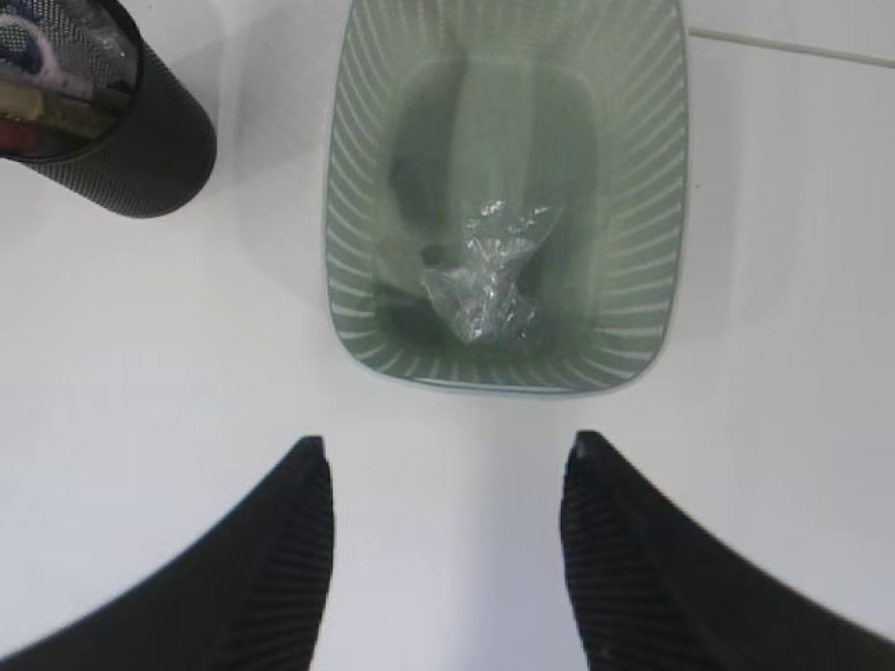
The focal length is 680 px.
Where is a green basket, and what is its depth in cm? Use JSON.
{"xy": [365, 224], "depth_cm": 36.1}
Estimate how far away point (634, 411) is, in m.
0.37
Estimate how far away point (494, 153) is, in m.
0.39
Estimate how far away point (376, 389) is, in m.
0.37
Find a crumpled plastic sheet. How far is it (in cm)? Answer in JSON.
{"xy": [487, 271], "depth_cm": 34.4}
